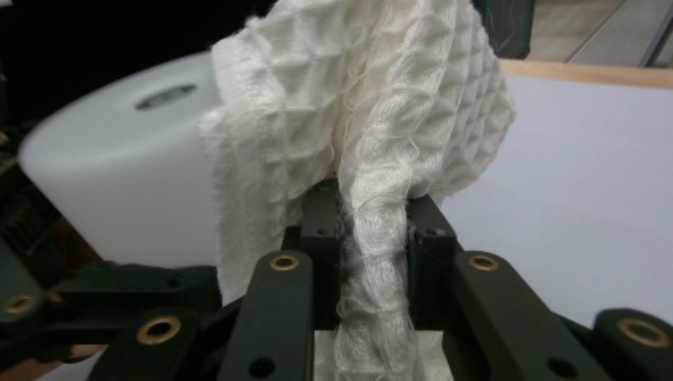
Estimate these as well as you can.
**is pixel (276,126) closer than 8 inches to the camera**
Yes.

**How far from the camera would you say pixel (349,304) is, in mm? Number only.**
81

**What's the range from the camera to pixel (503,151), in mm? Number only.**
294

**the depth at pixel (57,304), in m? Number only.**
0.085

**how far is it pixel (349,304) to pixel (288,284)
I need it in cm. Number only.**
2.3

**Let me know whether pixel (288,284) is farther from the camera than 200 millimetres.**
No.

